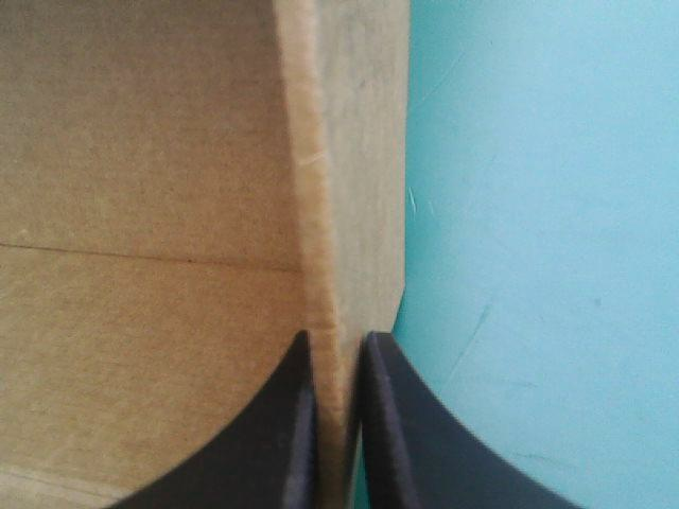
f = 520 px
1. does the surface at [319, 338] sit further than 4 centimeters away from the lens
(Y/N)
Y
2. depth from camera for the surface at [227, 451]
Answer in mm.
Approximately 72 millimeters
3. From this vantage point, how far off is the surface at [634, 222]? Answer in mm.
Approximately 190 millimeters
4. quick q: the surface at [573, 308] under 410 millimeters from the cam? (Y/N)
Y
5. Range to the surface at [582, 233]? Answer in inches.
Approximately 7.6 inches
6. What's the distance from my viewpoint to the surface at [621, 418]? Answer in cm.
Approximately 16.6 centimeters
